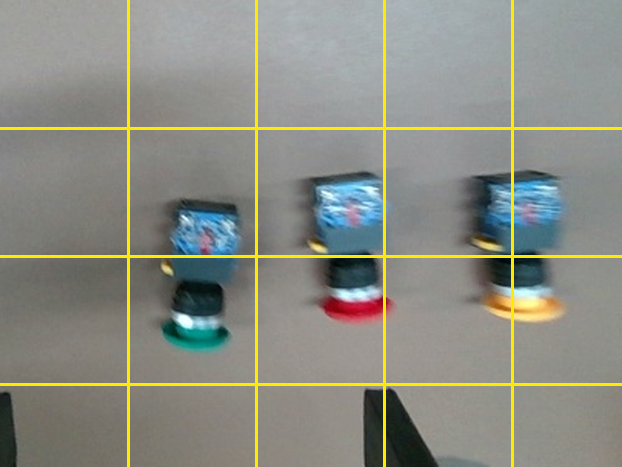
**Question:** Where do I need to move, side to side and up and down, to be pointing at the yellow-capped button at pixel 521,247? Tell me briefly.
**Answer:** Roughly 165 millimetres to the right and 10 millimetres up.

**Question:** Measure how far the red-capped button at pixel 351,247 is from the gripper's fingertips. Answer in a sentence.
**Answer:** It's 165 millimetres.

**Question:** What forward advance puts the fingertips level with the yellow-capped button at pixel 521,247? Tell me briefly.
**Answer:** Something like 147 millimetres.

